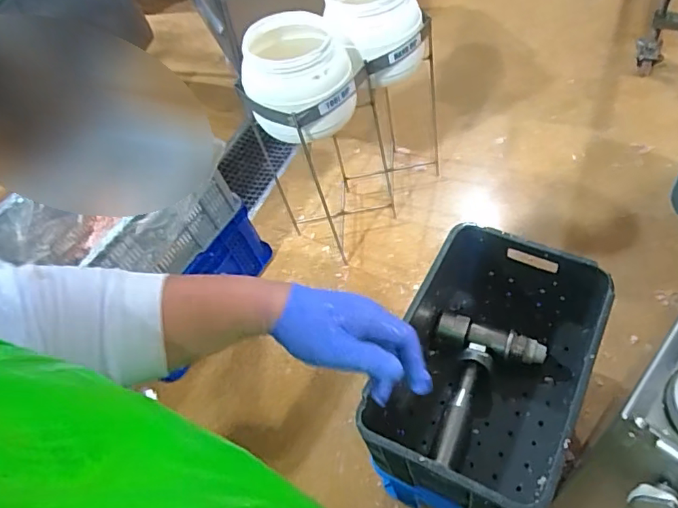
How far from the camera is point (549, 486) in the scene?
2.619 feet

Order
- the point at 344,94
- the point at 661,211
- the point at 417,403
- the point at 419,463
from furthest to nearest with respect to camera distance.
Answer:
1. the point at 661,211
2. the point at 344,94
3. the point at 417,403
4. the point at 419,463

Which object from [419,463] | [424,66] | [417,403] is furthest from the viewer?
[424,66]

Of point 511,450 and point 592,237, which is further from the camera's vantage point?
point 592,237

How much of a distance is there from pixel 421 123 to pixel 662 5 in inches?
40.25

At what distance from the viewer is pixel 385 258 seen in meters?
1.687

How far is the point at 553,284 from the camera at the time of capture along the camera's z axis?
1.114 metres

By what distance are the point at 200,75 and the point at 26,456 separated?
93.53 inches

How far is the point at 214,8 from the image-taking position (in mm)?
1888

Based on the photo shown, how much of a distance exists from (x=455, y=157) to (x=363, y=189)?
353 millimetres

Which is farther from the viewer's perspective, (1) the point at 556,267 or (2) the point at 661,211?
(2) the point at 661,211

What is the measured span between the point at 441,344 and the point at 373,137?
1.109 m

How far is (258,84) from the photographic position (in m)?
1.253

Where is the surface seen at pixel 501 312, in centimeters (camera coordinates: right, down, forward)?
(41.5, 14.8, 125.5)

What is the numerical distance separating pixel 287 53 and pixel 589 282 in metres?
0.928

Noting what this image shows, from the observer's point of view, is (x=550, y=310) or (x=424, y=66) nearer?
(x=550, y=310)

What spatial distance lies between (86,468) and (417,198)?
164.9 centimetres

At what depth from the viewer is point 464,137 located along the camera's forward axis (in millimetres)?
1904

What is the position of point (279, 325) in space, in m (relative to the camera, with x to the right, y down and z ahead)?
(-0.046, 0.061, 0.450)

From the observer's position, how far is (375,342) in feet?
1.465

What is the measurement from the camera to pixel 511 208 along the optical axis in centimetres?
170.4

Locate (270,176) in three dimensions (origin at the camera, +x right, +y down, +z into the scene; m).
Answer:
(-0.235, -0.292, 2.002)

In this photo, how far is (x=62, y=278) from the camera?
1.435 feet
